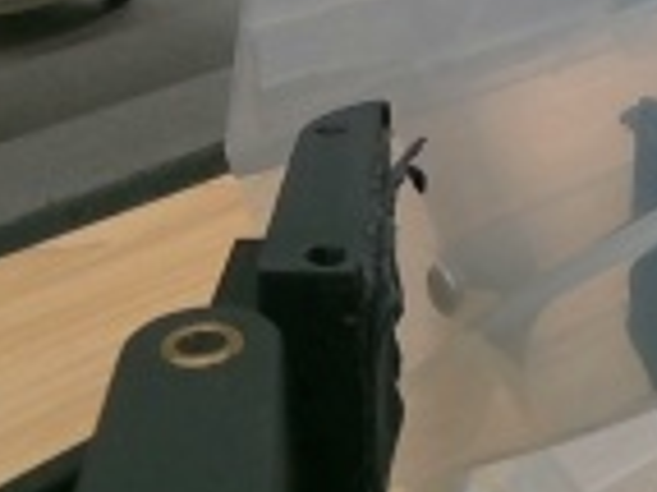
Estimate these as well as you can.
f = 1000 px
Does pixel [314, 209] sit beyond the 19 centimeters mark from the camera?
no
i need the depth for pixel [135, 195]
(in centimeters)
146.8 centimeters.
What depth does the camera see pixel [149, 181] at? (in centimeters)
It's 148.9 centimeters away.
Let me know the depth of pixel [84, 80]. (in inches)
Pixel [84, 80] sits about 67.5 inches away.
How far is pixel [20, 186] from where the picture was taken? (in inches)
Somewhere near 59.7 inches.
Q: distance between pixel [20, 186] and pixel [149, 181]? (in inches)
Best guess: 7.6 inches.
